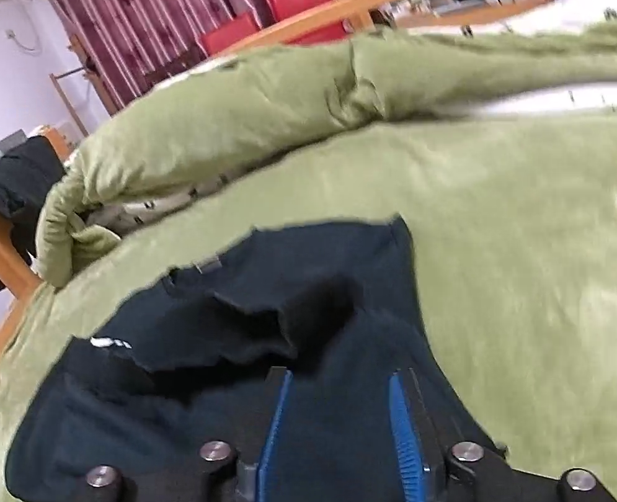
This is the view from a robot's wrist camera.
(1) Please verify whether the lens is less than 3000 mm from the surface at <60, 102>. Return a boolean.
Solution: True
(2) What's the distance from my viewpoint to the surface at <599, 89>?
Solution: Somewhere near 450 mm.
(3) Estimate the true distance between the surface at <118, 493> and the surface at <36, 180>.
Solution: Roughly 1237 mm in a straight line.
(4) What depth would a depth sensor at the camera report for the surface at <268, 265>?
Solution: The camera is 482 mm from the surface at <268, 265>.
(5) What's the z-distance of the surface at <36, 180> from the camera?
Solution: Roughly 957 mm.
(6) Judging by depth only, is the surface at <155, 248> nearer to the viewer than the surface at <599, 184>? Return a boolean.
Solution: False
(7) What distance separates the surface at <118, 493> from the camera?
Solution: It's 61 mm away.
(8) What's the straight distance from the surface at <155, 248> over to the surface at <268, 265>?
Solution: Somewhere around 381 mm.
